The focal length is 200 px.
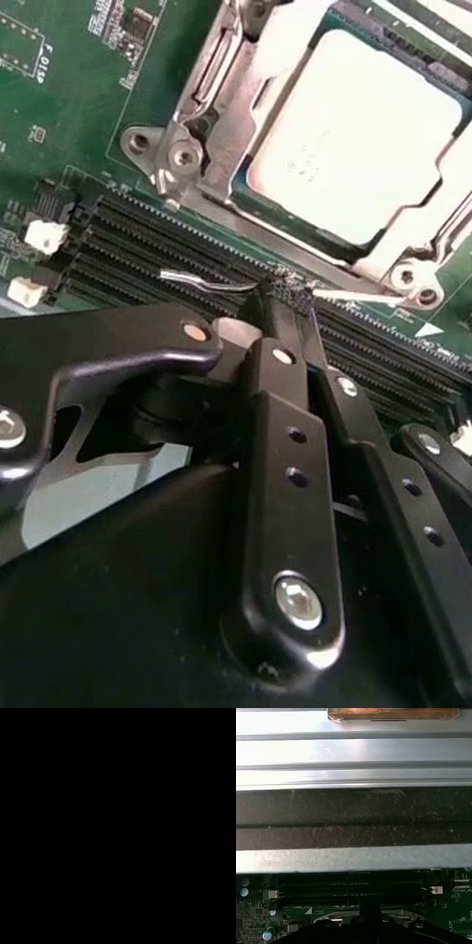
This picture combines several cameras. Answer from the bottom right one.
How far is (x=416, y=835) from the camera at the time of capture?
0.142 ft

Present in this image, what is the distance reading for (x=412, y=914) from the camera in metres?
0.18

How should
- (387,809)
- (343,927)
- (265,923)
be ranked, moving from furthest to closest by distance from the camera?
(265,923) → (343,927) → (387,809)

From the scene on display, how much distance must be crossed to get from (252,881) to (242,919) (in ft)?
0.12

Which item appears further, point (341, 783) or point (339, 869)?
point (341, 783)

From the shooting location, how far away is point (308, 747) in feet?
0.76

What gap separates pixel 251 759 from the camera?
230 millimetres

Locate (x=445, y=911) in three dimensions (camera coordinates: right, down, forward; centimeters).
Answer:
(8.6, 8.1, 18.1)

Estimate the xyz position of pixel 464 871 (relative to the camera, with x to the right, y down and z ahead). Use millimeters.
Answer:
(108, 45, 188)

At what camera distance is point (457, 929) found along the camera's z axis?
0.18 metres

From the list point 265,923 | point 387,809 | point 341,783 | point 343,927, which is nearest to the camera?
point 387,809

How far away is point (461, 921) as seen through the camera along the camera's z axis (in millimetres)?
180

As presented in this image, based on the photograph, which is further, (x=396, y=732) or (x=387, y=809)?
(x=396, y=732)

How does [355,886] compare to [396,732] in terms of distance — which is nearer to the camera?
[355,886]

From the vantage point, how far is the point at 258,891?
0.18 meters

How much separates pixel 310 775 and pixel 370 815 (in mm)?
200

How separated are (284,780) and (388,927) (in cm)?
19.2

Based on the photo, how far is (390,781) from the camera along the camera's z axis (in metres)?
0.23

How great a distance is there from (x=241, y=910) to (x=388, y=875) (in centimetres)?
14.2

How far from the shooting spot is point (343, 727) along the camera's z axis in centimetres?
23.6

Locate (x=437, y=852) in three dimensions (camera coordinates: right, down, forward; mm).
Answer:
(19, 6, 43)

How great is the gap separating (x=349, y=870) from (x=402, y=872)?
0.504 ft

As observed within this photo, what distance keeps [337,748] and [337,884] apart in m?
0.16
